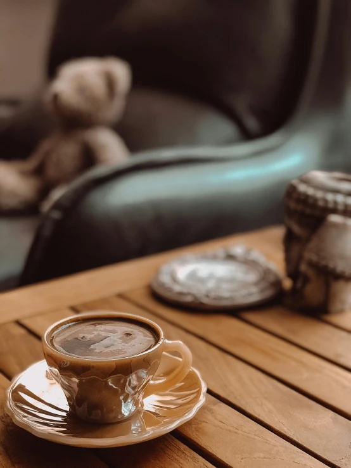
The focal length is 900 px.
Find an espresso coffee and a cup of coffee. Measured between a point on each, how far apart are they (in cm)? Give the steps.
Espresso coffee: pixel (104, 339), depth ≈ 55.7 cm
Cup of coffee: pixel (110, 363), depth ≈ 52.8 cm
Offset across the image ≈ 1.3 cm
Depth offset = 55.7 − 52.8 = 2.9 cm
Straight-line distance = √(offset across the image² + depth offset²) = √(1.3² + 2.9²) = 3.2 cm
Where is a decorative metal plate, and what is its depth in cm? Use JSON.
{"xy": [218, 280], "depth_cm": 79.3}
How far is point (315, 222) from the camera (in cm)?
74.9
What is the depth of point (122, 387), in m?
0.541
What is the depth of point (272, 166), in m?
1.113
